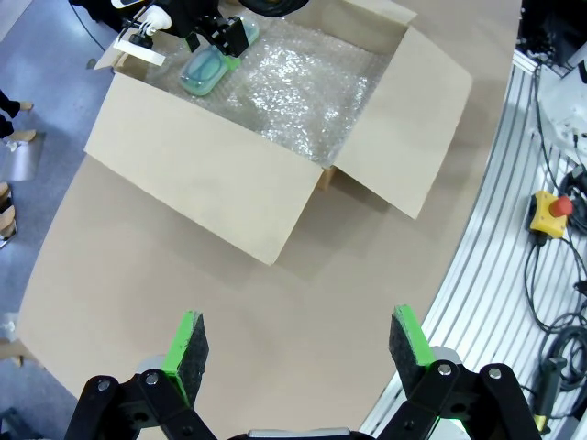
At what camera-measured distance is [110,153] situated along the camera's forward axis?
0.411 meters

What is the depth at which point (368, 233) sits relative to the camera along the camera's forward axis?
45.0cm

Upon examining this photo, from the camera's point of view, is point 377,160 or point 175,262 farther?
point 175,262

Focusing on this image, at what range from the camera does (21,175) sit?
1497 millimetres

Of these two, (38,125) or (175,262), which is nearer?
(175,262)

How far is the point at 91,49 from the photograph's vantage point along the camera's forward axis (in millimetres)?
1629

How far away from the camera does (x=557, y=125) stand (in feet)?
1.936

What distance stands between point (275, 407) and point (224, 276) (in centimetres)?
19.9

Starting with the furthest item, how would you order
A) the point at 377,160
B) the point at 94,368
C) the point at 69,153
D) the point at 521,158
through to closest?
the point at 69,153 > the point at 521,158 > the point at 94,368 > the point at 377,160

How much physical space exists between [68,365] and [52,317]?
8.5 cm

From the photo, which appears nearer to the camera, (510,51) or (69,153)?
(510,51)

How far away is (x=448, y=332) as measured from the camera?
1.817ft

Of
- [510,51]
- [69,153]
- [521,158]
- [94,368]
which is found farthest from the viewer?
[69,153]

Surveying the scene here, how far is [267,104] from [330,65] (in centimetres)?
12.1

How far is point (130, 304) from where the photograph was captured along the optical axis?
1.464 ft

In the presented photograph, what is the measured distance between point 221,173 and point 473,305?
0.513 meters

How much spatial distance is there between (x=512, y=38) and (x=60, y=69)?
2363 millimetres

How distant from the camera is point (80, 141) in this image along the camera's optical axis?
59.77 inches

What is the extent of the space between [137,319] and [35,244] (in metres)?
1.522

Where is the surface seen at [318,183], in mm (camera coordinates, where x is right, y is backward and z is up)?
(34, -433, 54)

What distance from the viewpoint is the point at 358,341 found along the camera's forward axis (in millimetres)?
428

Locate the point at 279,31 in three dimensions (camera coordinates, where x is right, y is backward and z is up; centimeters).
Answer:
(-2.4, -50.2, 33.0)

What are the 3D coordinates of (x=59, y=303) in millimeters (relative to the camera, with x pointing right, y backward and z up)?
(-392, -451, -132)
